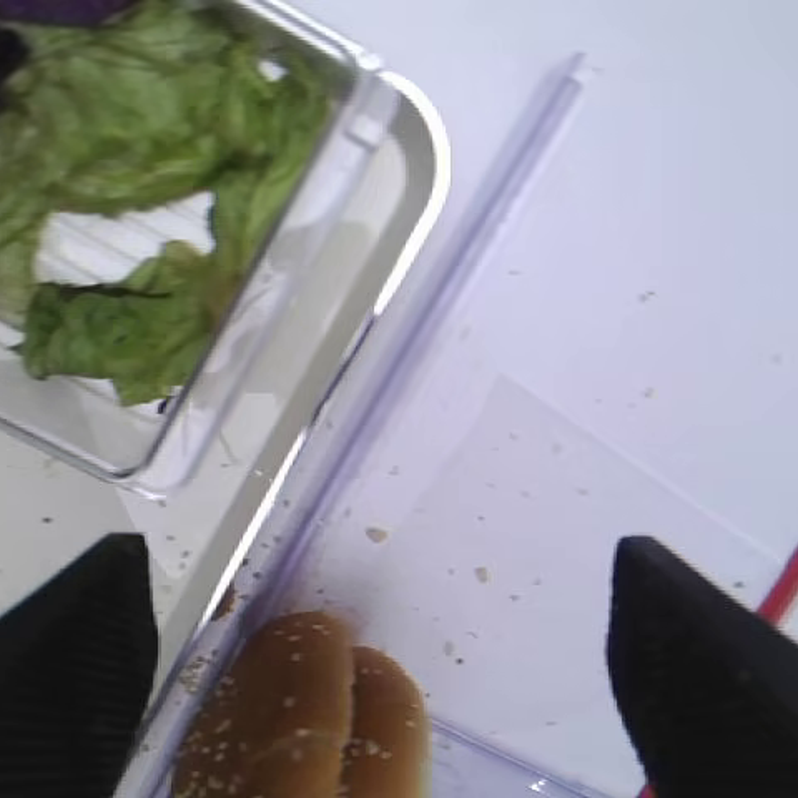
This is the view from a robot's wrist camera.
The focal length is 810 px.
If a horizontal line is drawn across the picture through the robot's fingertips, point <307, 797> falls below it.
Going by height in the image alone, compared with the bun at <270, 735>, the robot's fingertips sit higher.
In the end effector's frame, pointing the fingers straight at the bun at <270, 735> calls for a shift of 29 mm to the left and 94 mm down.
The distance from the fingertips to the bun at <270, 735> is 119 mm.
